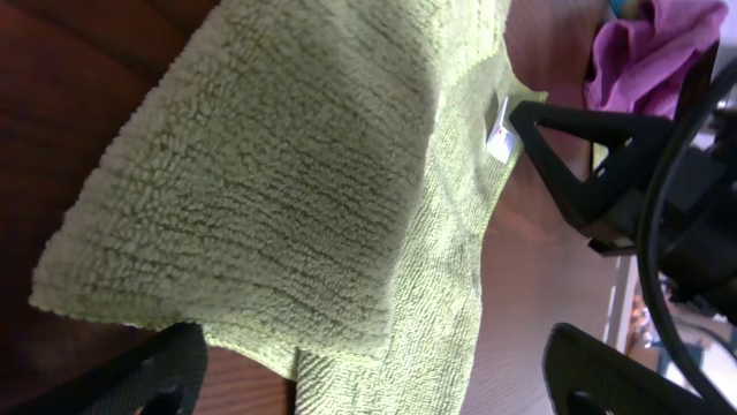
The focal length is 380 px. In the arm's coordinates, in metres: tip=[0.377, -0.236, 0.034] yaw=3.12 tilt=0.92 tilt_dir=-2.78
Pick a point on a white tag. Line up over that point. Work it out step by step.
White tag: pixel (502, 138)
Spot straight below the gripper: (314, 317)
Offset right in the picture ≈ 0.165 m
Offset up in the picture ≈ 0.056 m
Picture right, in the arm's axes = (cos(yaw), sin(yaw)) = (cos(3.12), sin(3.12)) = (-1.000, 0.022)
Picture up, in the arm's axes = (-sin(yaw), cos(yaw)) = (-0.022, -1.000)
Move = offset right × picture right + offset up × picture up = 0.165 × (-1.000, 0.022) + 0.056 × (-0.022, -1.000) = (-0.166, -0.052) m
Goal = tip + move = (0.377, -0.236) + (-0.166, -0.052) = (0.211, -0.288) m
Length of the move = √((-0.166)² + (-0.052)²) = 0.174 m
Lined up to begin with (within 0.02 m)? 0.174 ≥ 0.02, so no
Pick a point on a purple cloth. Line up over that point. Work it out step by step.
Purple cloth: pixel (648, 50)
Spot straight below the gripper: (314, 317)
Offset right in the picture ≈ 0.410 m
Offset up in the picture ≈ 0.150 m
Picture right, in the arm's axes = (cos(yaw), sin(yaw)) = (cos(3.12), sin(3.12)) = (-1.000, 0.022)
Picture up, in the arm's axes = (-sin(yaw), cos(yaw)) = (-0.022, -1.000)
Move = offset right × picture right + offset up × picture up = 0.410 × (-1.000, 0.022) + 0.150 × (-0.022, -1.000) = (-0.413, -0.141) m
Goal = tip + move = (0.377, -0.236) + (-0.413, -0.141) = (-0.036, -0.377) m
Length of the move = √((-0.413)² + (-0.141)²) = 0.436 m
Lined up to begin with (within 0.02 m)? 0.436 ≥ 0.02, so no
